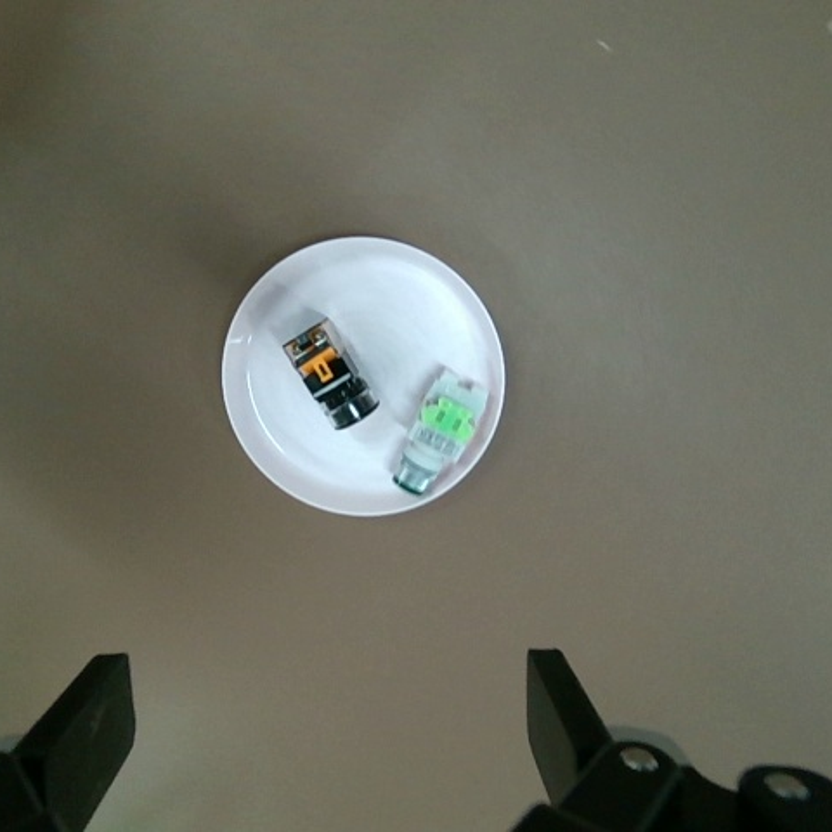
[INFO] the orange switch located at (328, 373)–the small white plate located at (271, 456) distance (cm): 8.1
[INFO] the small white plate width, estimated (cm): 18.6
